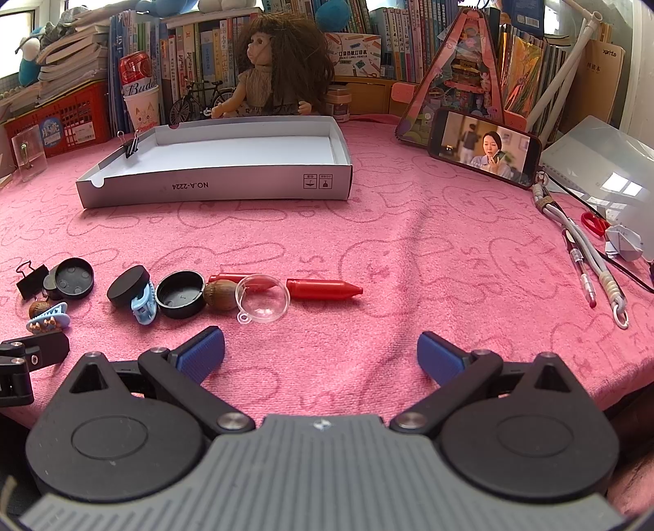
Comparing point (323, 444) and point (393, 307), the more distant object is point (393, 307).
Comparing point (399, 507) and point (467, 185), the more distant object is point (467, 185).
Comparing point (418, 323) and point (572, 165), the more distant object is point (572, 165).
